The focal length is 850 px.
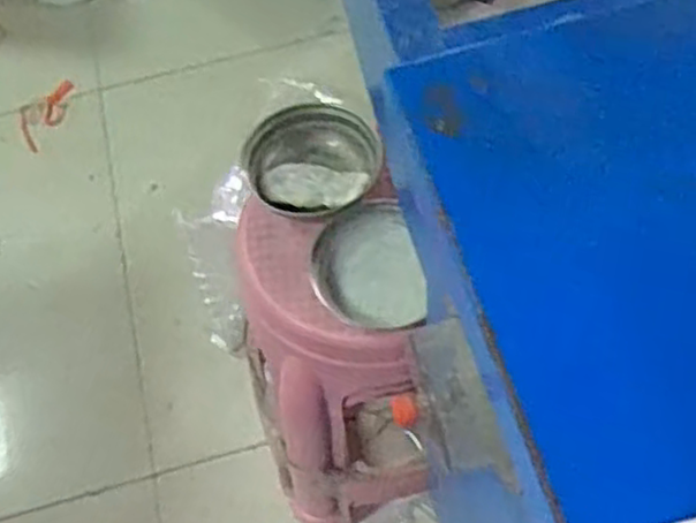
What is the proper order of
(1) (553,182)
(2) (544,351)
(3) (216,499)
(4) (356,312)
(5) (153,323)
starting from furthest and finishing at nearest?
(5) (153,323) → (3) (216,499) → (4) (356,312) → (1) (553,182) → (2) (544,351)

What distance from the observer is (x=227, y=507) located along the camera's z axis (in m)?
1.340

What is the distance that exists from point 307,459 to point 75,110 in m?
1.191

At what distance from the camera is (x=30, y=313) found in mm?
1627

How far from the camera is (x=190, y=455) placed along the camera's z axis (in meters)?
1.394

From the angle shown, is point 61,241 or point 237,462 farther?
point 61,241

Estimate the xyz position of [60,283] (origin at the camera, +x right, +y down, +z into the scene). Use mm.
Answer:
(-558, 44, 1661)

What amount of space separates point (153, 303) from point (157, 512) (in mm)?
392

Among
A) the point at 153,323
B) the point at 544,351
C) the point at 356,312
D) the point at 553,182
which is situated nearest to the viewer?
the point at 544,351

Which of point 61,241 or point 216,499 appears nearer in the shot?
point 216,499

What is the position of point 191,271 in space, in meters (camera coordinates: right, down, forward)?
(-0.265, 0.017, 1.450)

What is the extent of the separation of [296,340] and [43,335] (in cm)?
86.3

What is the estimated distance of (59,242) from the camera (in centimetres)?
170.6

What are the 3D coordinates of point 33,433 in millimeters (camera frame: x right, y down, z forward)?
(-534, 293, 1460)

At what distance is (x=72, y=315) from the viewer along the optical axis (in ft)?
5.303

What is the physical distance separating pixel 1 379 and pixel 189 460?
1.313 ft

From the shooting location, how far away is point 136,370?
4.990ft

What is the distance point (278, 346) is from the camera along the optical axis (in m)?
0.936

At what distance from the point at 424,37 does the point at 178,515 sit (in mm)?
1020

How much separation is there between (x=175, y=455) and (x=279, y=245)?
0.597 m

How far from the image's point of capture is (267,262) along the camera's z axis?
3.071 feet

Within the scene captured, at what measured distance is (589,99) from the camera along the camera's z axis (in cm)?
45.5
